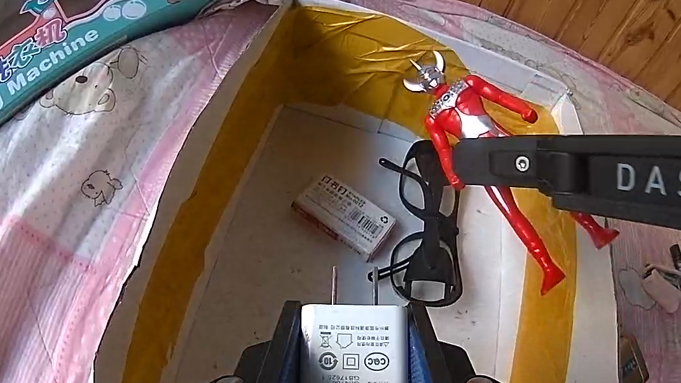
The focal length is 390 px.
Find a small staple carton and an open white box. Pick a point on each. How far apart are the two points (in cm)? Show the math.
Small staple carton: at (344, 216), depth: about 28.2 cm
Open white box: at (252, 79), depth: about 23.2 cm
Difference in the image plane: about 10.4 cm
Depth difference = 28.2 - 23.2 = 5.0 cm
Straight-line distance = sqrt(difference in the image plane^2 + depth difference^2) = sqrt(10.4^2 + 5.0^2) = 11.5 cm
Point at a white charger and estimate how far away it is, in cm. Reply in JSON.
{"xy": [354, 375], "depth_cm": 10.1}
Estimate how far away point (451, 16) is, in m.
0.49
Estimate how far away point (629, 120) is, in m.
0.49
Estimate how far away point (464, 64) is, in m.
0.27
